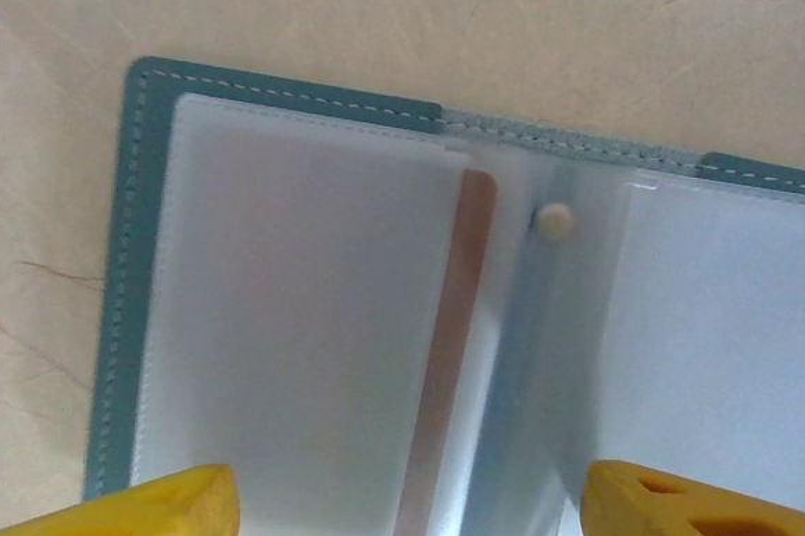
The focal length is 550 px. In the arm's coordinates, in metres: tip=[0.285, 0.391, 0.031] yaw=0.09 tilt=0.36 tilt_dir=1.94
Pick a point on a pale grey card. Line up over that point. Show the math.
Pale grey card: pixel (310, 370)
Spot straight below the gripper: (413, 468)
Error right in the picture ≈ -0.019 m
Error up in the picture ≈ 0.018 m
Picture right, in the arm's axes = (cos(yaw), sin(yaw)) = (cos(0.09), sin(0.09)) = (0.996, 0.090)
Picture up, in the arm's axes = (-sin(yaw), cos(yaw)) = (-0.090, 0.996)
Move = error right · picture right + error up · picture up = -0.019 · (0.996, 0.090) + 0.018 · (-0.090, 0.996) = (-0.021, 0.016) m
New position = tip + move = (0.285, 0.391) + (-0.021, 0.016) = (0.264, 0.407) m
Length of the move = √((-0.021)² + 0.016²) = 0.026 m
Lined up already (within 0.02 m)? 0.026 ≥ 0.02, so no
